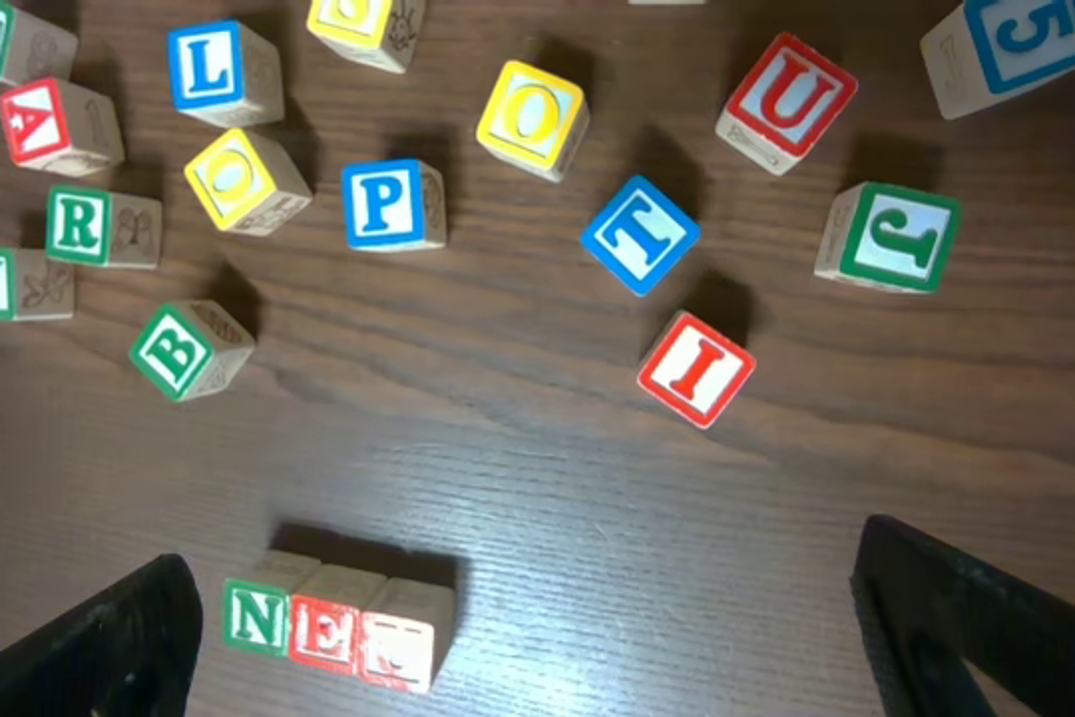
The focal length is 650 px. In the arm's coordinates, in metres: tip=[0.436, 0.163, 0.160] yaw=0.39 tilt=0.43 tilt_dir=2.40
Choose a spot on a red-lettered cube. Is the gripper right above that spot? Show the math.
Red-lettered cube: at (695, 371)
Going straight down, the gripper lands at: (587, 424)
Error right in the picture ≈ 0.039 m
Error up in the picture ≈ 0.023 m
Picture right, in the arm's axes = (cos(yaw), sin(yaw)) = (cos(0.39), sin(0.39)) = (0.925, 0.380)
Picture up, in the arm's axes = (-sin(yaw), cos(yaw)) = (-0.380, 0.925)
Move = error right × picture right + error up × picture up = 0.039 × (0.925, 0.380) + 0.023 × (-0.380, 0.925) = (0.027, 0.036) m
Target = tip + move = (0.436, 0.163) + (0.027, 0.036) = (0.463, 0.199) m
Length of the move = √(0.027² + 0.036²) = 0.045 m
Lined up (within 0.02 m)? 0.045 ≥ 0.02, so no
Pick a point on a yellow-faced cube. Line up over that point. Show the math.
Yellow-faced cube: at (243, 178)
Going straight down, the gripper lands at: (587, 424)
Error right in the picture ≈ -0.127 m
Error up in the picture ≈ 0.094 m
Picture right, in the arm's axes = (cos(yaw), sin(yaw)) = (cos(0.39), sin(0.39)) = (0.925, 0.380)
Picture up, in the arm's axes = (-sin(yaw), cos(yaw)) = (-0.380, 0.925)
Move = error right × picture right + error up × picture up = -0.127 × (0.925, 0.380) + 0.094 × (-0.380, 0.925) = (-0.153, 0.039) m
Target = tip + move = (0.436, 0.163) + (-0.153, 0.039) = (0.283, 0.202) m
Length of the move = √((-0.153)² + 0.039²) = 0.158 m
Lined up to begin with (within 0.02 m)? 0.158 ≥ 0.02, so no
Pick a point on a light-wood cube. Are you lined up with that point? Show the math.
Light-wood cube: at (58, 116)
Going straight down, the gripper lands at: (587, 424)
Error right in the picture ≈ -0.208 m
Error up in the picture ≈ 0.122 m
Picture right, in the arm's axes = (cos(yaw), sin(yaw)) = (cos(0.39), sin(0.39)) = (0.925, 0.380)
Picture up, in the arm's axes = (-sin(yaw), cos(yaw)) = (-0.380, 0.925)
Move = error right × picture right + error up × picture up = -0.208 × (0.925, 0.380) + 0.122 × (-0.380, 0.925) = (-0.239, 0.034) m
Target = tip + move = (0.436, 0.163) + (-0.239, 0.034) = (0.197, 0.197) m
Length of the move = √((-0.239)² + 0.034²) = 0.241 m
Lined up (within 0.02 m)? 0.241 ≥ 0.02, so no
